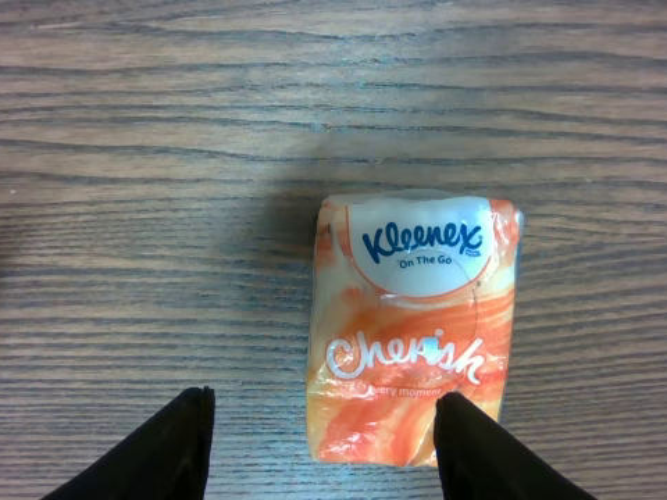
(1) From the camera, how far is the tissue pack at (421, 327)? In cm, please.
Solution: 12 centimetres
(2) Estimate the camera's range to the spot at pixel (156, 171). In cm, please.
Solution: 14 centimetres
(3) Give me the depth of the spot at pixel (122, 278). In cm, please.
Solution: 14 centimetres
